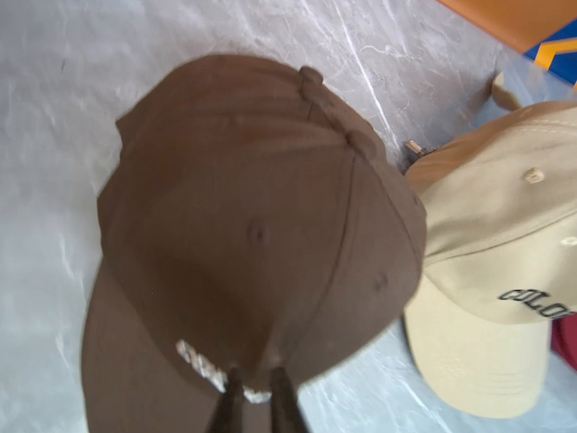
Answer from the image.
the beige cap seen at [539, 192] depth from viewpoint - 18.2 centimetres
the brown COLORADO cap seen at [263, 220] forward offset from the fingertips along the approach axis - 3.4 centimetres
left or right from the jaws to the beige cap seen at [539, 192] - right
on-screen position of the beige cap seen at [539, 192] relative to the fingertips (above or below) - above
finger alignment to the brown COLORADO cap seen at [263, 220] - right: 0.2 centimetres; up: 4.1 centimetres
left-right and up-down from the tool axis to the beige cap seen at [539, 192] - right: 18.4 centimetres; up: 2.3 centimetres
